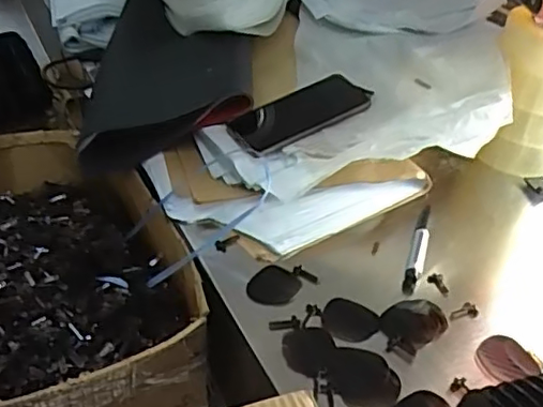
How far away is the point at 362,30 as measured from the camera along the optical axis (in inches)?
33.32

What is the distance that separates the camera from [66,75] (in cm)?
113.5

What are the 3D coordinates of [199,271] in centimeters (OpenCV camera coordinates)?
(-7.5, 7.1, 66.0)

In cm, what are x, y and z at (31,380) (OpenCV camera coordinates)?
(-22.5, 16.6, 58.4)

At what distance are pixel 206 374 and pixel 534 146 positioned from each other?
1.668 feet

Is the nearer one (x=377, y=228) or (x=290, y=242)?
(x=290, y=242)

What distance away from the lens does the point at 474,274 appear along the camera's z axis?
2.775ft

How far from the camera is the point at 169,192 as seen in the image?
732mm

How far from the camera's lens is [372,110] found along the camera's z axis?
763mm

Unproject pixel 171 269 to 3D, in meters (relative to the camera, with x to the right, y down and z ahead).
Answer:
(-0.107, 0.071, 0.681)

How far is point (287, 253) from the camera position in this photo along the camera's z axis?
67.9 centimetres

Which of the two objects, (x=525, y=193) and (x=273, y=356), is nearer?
(x=273, y=356)

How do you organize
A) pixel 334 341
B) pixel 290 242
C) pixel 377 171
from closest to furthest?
pixel 334 341
pixel 290 242
pixel 377 171

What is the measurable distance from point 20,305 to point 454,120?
500 millimetres

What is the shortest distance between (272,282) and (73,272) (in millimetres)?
234

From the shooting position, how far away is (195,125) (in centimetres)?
77.9

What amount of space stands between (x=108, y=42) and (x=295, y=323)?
25.76 inches

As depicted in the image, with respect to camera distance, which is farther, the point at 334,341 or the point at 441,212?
the point at 441,212

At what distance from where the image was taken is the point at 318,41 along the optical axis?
2.758 feet

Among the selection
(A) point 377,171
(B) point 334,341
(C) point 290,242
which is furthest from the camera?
(A) point 377,171

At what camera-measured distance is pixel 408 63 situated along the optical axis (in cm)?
79.5

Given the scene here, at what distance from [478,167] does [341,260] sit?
0.717 feet

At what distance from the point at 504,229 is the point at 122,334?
1.638 feet
